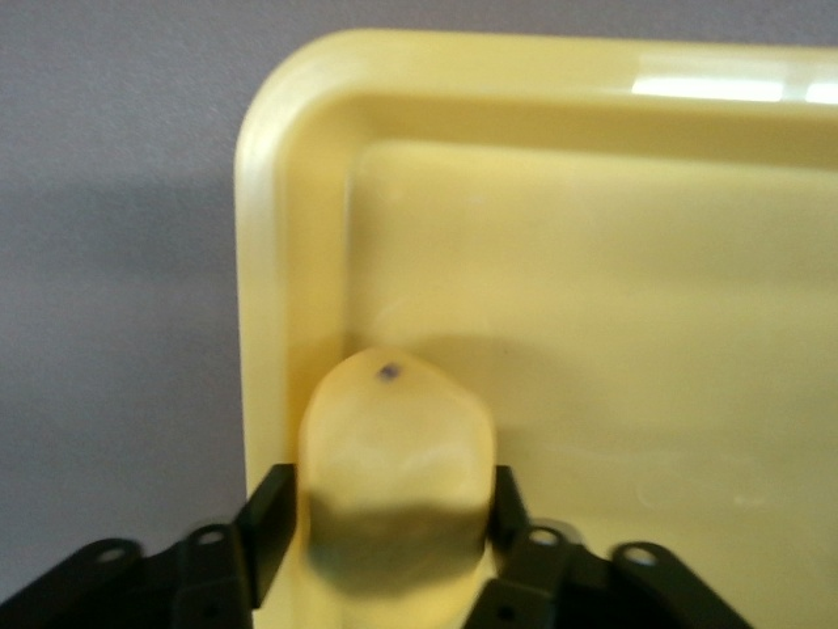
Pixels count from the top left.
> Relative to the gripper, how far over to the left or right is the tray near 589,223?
6.2 cm to the right, approximately.
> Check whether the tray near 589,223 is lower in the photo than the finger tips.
No.
